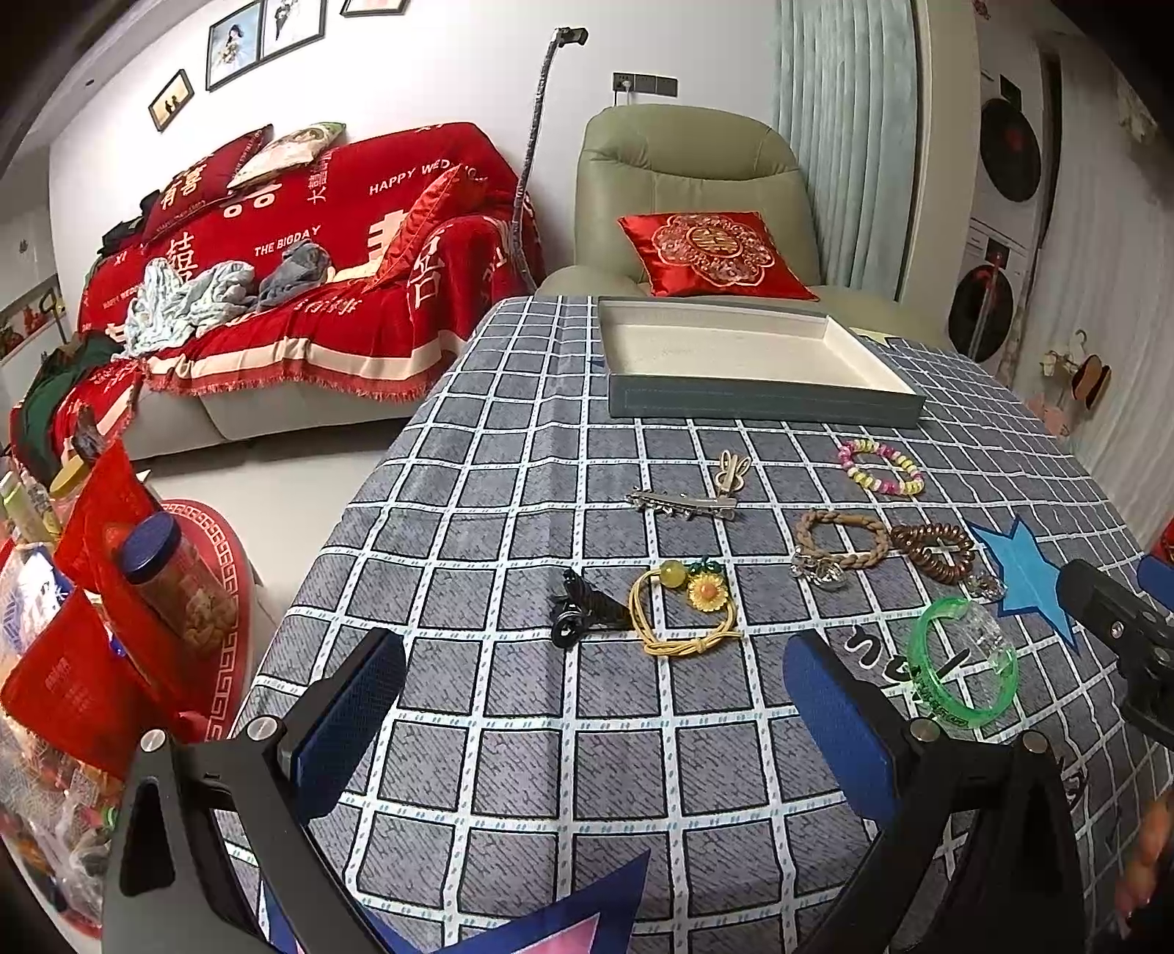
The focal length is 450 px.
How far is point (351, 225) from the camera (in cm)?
120.4
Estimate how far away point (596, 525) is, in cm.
24.7
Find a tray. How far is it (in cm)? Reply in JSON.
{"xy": [679, 359], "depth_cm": 40.7}
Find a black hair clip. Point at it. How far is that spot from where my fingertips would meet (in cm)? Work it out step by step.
Where the fingertips would meet: at (591, 619), depth ≈ 13.1 cm
Black hair clip: at (585, 607), depth ≈ 19.0 cm
Forward = object depth - fingertip depth = 19.0 - 13.1 = 5.9 cm
Right of the fingertips ≈ -0.3 cm
Down from the fingertips ≈ 1.1 cm
Total distance = √(forward² + right² + down²) = √(5.9² + (-0.3)² + 1.1²) = 6.0 cm
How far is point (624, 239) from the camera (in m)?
1.116
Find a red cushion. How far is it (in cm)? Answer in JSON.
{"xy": [690, 253], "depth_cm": 93.6}
